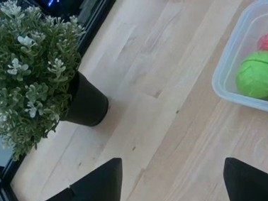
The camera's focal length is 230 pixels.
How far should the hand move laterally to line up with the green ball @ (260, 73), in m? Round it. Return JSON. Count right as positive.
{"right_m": 0.10}

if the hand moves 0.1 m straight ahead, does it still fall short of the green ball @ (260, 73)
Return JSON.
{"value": true}

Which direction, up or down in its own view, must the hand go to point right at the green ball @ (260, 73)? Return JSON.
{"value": "up"}

